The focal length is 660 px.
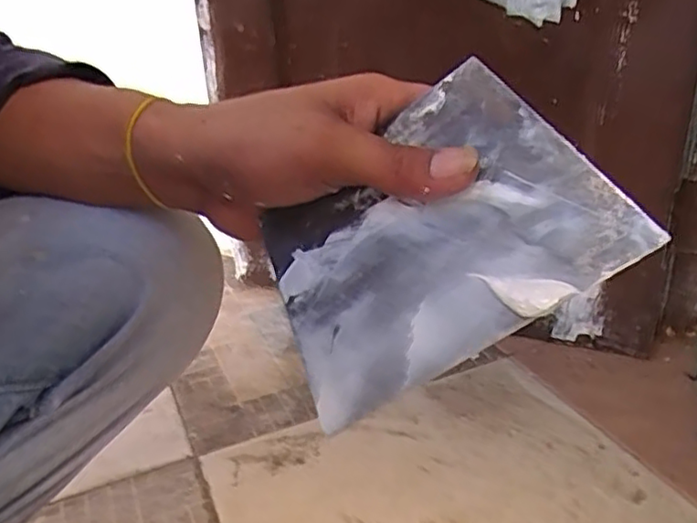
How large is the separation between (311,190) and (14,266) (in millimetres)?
158

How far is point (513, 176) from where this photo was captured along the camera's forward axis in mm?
252

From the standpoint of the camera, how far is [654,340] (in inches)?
31.19

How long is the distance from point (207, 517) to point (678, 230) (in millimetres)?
602

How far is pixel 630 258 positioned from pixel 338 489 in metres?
0.475

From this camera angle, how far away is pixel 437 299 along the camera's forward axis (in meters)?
0.261

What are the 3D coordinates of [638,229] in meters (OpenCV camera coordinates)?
(0.103, -0.011, 0.233)

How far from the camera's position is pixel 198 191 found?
0.288m

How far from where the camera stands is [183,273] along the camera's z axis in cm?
35.7

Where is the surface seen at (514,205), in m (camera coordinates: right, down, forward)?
(0.064, -0.022, 0.252)

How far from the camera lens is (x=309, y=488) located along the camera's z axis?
644mm

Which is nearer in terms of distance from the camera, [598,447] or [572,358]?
[598,447]

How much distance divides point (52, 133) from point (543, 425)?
57.5cm

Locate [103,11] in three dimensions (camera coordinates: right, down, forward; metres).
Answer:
(-0.521, -0.532, 1.397)

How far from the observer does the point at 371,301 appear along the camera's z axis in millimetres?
273

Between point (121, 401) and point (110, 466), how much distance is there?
35.5 centimetres

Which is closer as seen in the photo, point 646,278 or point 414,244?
point 414,244

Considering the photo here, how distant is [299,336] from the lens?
0.935ft

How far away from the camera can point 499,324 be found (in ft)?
0.827

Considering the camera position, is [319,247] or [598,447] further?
[598,447]

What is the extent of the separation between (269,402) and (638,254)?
1.945 feet

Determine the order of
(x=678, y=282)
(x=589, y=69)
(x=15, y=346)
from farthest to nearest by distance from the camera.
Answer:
(x=678, y=282) > (x=589, y=69) > (x=15, y=346)

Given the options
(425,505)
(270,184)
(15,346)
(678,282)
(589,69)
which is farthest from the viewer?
(678,282)
